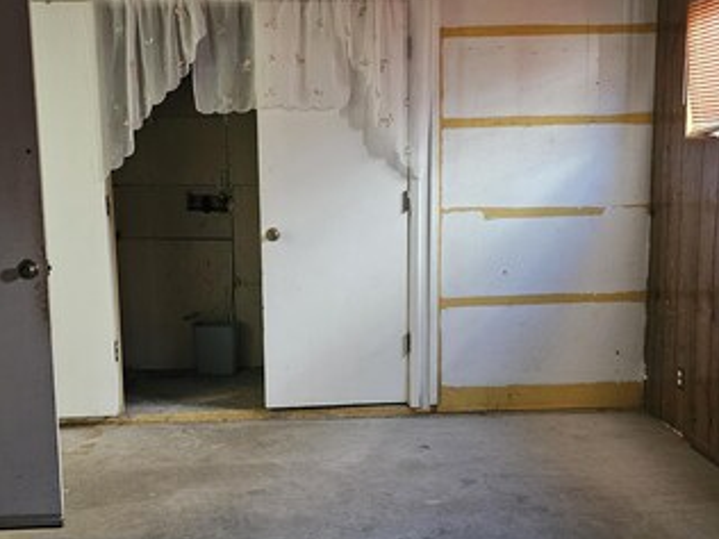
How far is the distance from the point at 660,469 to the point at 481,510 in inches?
37.6

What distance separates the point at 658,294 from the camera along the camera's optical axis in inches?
185

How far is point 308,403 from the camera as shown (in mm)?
4829

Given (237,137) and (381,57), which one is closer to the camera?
(381,57)

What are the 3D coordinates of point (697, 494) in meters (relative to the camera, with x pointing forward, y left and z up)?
(3.64, -1.35, -0.90)

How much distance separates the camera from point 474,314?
4.81 m

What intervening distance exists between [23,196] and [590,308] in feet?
9.79

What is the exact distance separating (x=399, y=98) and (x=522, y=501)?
2.13 m

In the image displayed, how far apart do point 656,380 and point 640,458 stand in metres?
0.74

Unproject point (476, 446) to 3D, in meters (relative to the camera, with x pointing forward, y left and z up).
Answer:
(4.27, -0.55, -0.84)

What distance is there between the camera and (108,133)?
15.0ft

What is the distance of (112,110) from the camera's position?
4575 millimetres

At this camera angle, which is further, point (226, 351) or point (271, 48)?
point (226, 351)

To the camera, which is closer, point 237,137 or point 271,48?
point 271,48

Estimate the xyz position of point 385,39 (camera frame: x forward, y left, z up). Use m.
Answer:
(4.60, -0.13, 1.15)

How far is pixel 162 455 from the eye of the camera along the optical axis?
4.18 meters

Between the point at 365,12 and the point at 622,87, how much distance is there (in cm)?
137

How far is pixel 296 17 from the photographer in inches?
179

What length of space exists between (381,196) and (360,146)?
0.28 meters

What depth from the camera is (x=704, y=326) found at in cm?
413

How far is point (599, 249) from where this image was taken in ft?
15.8
